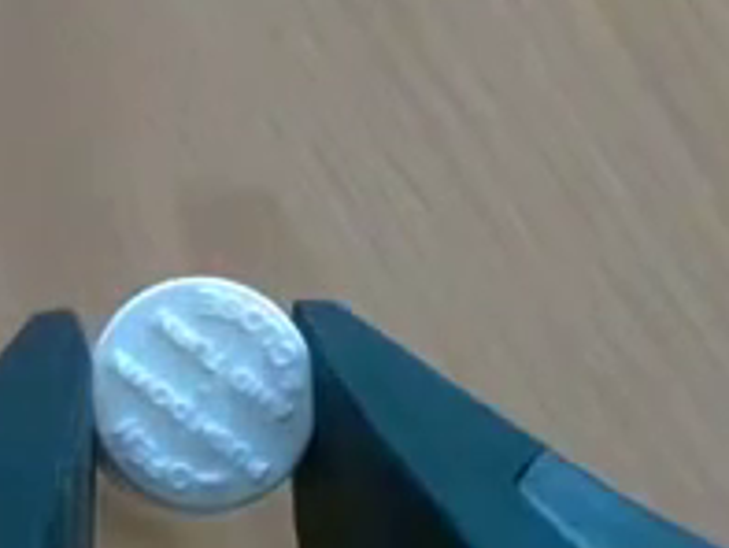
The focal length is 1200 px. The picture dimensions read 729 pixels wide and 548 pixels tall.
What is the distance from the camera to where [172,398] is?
0.095m

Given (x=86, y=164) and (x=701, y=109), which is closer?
(x=86, y=164)

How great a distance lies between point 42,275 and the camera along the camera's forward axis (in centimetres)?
16.5

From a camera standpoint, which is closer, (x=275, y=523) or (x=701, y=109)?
(x=275, y=523)

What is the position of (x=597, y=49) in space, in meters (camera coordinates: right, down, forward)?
(0.034, -0.034, 0.189)

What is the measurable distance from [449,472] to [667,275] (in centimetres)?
11.5

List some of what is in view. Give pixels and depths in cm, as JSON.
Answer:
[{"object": "small white-capped bottle", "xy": [201, 394], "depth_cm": 9.6}]

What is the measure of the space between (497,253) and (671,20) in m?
0.046

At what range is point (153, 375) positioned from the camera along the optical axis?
96mm

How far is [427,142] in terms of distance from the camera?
0.181 m

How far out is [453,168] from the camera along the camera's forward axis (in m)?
0.181

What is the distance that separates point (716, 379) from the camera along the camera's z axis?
18.5 cm

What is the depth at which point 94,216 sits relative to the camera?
0.168 meters

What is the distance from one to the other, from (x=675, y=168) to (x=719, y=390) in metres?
0.032

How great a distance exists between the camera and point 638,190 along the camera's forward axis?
18.7cm

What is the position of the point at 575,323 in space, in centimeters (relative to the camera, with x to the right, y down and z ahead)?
(2.8, 0.7, 18.2)

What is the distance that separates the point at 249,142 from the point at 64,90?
0.092ft
